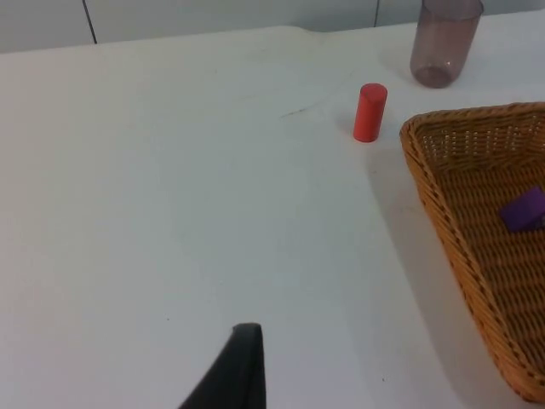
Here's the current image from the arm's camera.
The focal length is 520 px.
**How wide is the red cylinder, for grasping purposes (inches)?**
1.1

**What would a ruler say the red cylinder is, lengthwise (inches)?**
2.6

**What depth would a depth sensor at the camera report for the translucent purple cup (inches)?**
24.5

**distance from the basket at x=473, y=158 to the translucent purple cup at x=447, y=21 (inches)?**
7.0

